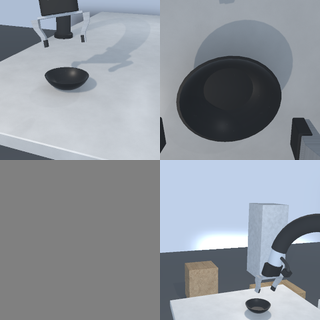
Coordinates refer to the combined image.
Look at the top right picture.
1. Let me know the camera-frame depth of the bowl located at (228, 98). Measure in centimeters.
The camera is separated from the bowl located at (228, 98) by 24 centimeters.
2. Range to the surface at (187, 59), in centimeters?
Relative to the camera, the surface at (187, 59) sits at a depth of 21 centimeters.
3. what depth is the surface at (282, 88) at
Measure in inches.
Looking through the camera, the surface at (282, 88) is about 10 inches away.
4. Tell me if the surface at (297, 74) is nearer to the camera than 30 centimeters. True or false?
true
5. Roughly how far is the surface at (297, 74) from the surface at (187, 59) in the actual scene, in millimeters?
The straight-line distance between the surface at (297, 74) and the surface at (187, 59) is 133 millimeters.
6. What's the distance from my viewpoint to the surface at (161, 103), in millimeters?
The surface at (161, 103) sits 237 millimeters from the camera.
